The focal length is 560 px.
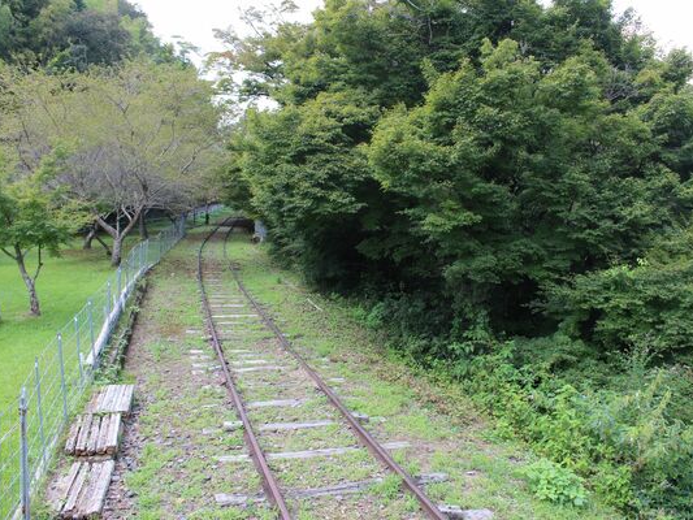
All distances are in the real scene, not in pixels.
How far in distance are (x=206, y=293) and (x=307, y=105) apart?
7.75 meters

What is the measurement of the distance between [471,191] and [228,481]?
23.3 ft

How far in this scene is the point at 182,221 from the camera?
46.1 meters

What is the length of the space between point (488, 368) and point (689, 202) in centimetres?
667

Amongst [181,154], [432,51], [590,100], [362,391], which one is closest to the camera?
[362,391]

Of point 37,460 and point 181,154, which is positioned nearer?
point 37,460

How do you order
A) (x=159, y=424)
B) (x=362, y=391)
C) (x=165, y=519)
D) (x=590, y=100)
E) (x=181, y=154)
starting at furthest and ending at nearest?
(x=181, y=154)
(x=590, y=100)
(x=362, y=391)
(x=159, y=424)
(x=165, y=519)

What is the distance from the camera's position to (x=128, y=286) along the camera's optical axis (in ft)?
57.2

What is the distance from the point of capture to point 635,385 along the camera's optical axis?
8.99 meters

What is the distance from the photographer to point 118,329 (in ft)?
43.7

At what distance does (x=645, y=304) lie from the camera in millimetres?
10434

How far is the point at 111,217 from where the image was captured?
1598 inches

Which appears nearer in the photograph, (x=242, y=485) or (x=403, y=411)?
(x=242, y=485)

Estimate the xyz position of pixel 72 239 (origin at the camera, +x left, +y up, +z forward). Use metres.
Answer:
(8.41, 0.62, 17.55)

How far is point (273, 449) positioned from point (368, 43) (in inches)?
422

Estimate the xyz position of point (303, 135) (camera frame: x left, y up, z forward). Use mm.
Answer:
(1038, 3019, 13739)

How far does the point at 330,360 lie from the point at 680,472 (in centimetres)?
659

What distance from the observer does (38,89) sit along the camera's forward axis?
84.1 ft

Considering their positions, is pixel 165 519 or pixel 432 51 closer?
pixel 165 519

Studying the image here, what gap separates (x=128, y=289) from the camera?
17.3m

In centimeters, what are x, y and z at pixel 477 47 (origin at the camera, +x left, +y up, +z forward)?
(-319, 516, 1358)

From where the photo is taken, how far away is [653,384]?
7369 mm

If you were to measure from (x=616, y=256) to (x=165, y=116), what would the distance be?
2115 centimetres
